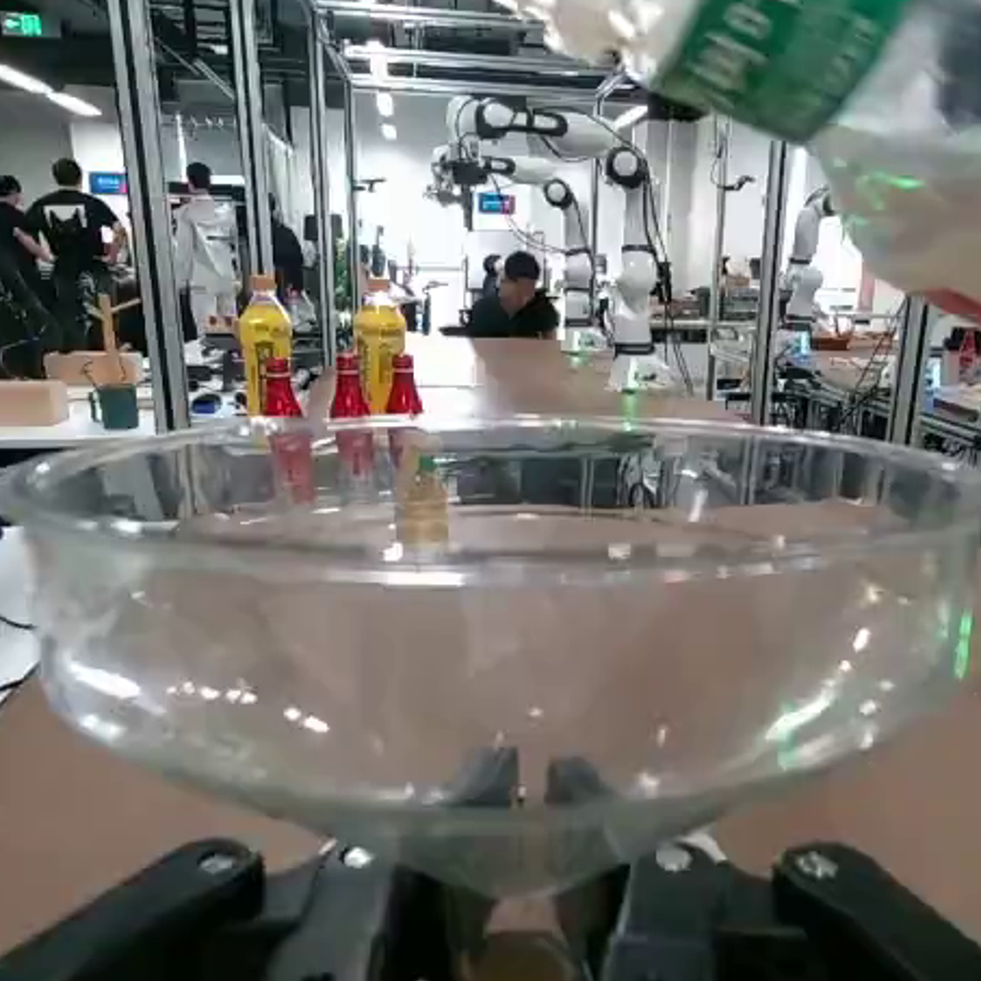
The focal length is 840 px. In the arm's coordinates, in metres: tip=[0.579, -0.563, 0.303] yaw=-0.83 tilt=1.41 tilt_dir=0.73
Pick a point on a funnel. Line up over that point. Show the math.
Funnel: pixel (310, 622)
Going straight down, the gripper lands: below the image
Gap right in the image ~ -0.018 m
Gap up in the image ~ -0.061 m, ignoring height (the point only appears above the landing spot because of the viewpoint)
Image right, in the arm's axes = (cos(yaw), sin(yaw)) = (cos(-0.83), sin(-0.83)) = (0.675, -0.738)
Image up, in the arm's axes = (-sin(yaw), cos(yaw)) = (0.738, 0.675)
Move = gap right * image right + gap up * image up = -0.018 * (0.675, -0.738) + (-0.061) * (0.738, 0.675) = (-0.057, -0.028) m
Target = tip + move = (0.579, -0.563) + (-0.057, -0.028) = (0.522, -0.591) m
Length of the move = sqrt((-0.057)**2 + (-0.028)**2) = 0.064 m
Already lined up (within 0.02 m)? 0.064 >= 0.02, so no
